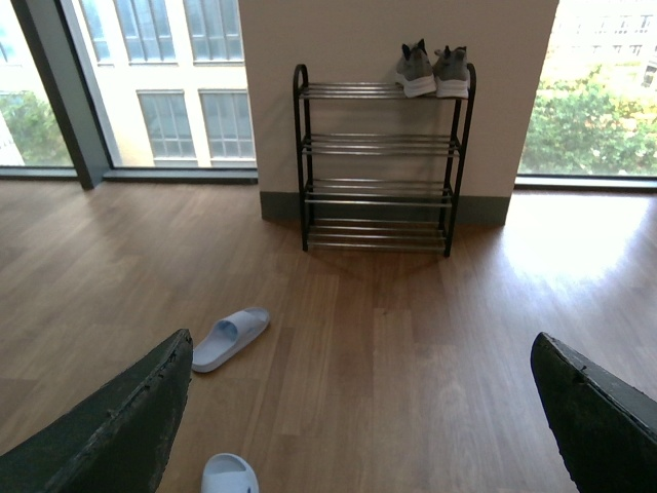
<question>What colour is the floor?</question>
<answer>The floor is brown.</answer>
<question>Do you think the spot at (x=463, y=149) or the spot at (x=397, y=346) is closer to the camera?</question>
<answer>It's the spot at (x=397, y=346).</answer>
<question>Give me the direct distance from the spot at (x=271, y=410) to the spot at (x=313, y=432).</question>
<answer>I'd say 10.1 centimeters.</answer>
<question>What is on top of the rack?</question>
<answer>A pair of sneakers is on top of the rack.</answer>
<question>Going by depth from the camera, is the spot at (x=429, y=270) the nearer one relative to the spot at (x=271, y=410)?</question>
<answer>no</answer>
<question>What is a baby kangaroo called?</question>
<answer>A baby kangaroo is called a joey.</answer>
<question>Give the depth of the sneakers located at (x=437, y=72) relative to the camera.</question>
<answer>It's roughly 109.1 centimeters from the lens.</answer>
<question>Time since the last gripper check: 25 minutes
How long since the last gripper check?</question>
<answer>The last gripper check was 25 minutes ago.</answer>
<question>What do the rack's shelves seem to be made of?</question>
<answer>The rack's shelves seem to be made of metal bars.</answer>
